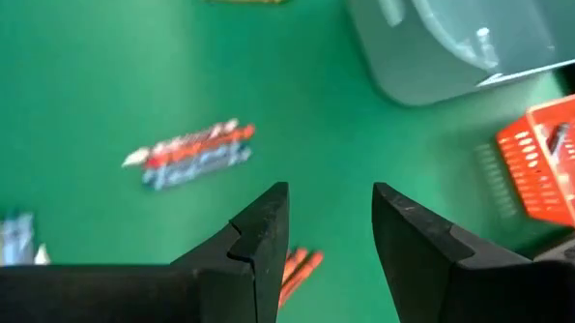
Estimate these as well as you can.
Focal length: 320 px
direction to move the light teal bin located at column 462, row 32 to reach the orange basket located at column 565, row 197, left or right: right
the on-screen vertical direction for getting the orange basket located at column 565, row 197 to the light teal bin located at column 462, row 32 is up
